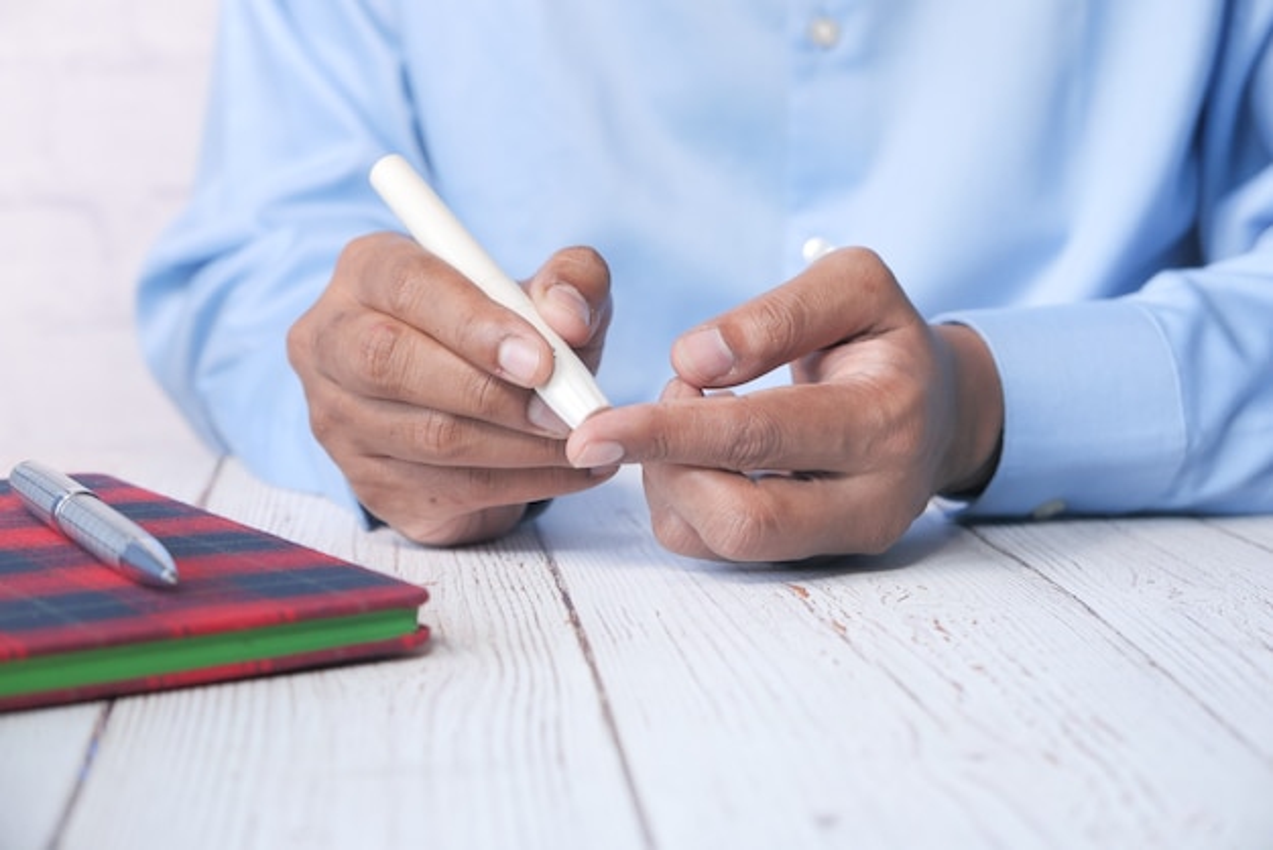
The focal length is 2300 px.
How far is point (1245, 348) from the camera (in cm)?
76.4
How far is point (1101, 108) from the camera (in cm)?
85.8
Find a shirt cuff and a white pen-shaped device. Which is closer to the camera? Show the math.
Shirt cuff: at (1080, 409), depth ≈ 73.5 cm
White pen-shaped device: at (487, 277), depth ≈ 64.1 cm
Compare the depths: 64.1 < 73.5
Closer to the camera: white pen-shaped device
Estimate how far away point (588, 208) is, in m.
0.869
